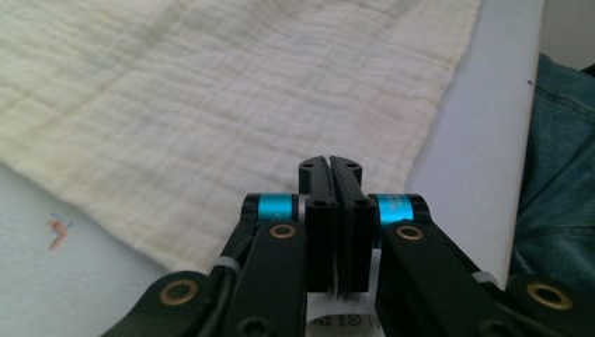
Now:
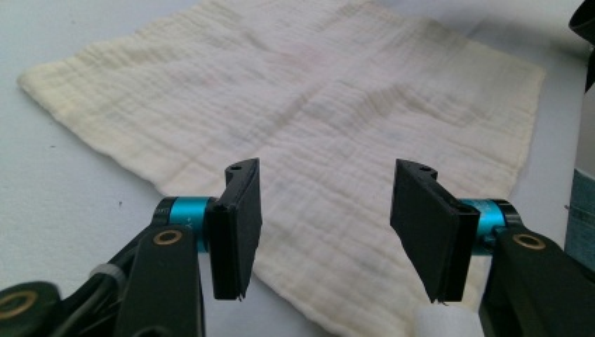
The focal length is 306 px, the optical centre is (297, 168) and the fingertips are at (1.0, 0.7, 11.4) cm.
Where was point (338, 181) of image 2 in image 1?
[225, 103]
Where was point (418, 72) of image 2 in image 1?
out of view
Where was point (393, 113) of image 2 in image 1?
[305, 11]
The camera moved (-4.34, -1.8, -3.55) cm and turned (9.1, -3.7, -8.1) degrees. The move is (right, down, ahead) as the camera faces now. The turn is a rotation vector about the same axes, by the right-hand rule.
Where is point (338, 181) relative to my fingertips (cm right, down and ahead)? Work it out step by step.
Match in image 1: (225, 103)
Lens distortion: small
With the camera's turn undone = (225, 103) rotated by (-9.1, 3.7, 8.1) degrees = (253, 145)
Disparity in x = 253 - 338 = -85 px
Pixels from centre = 253 - 297 = -44 px
Depth = (focal length · move right - pixels from centre · move ahead) / disparity = (306 · (-4.34) - (-44) · (-3.55)) / (-85) = (-1328.04 - 156.2) / (-85) = -1484.24 / (-85) = 17.5 cm
Right of the camera = (x - centre x) · depth / focal length = (338 - 297) · 17.5 / 306 = 2.3 cm
Down from the camera = (y - centre y) · depth / focal length = (181 - 168) · 17.5 / 306 = 0.7 cm
From the fingertips = (right, down, depth) - fingertips = (2.3, 0.7, 17.5) - (1.0, 0.7, 11.4) = (1.3, 0.0, 6.1) cm
Between the fingers? no
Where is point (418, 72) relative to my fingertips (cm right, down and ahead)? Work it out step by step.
Match in image 1: out of view, so can't triangulate
Depth by eye ≈ 25.3 cm
Right of the camera = (x - centre x) · depth / focal length = (418 - 297) · 25.3 / 306 = 10.0 cm
Down from the camera = (y - centre y) · depth / focal length = (72 - 168) · 25.3 / 306 = -7.9 cm
From the fingertips = (right, down, depth) - fingertips = (10.0, -7.9, 25.3) - (1.0, 0.7, 11.4) = (9.0, -8.6, 13.9) cm
Between the fingers? no
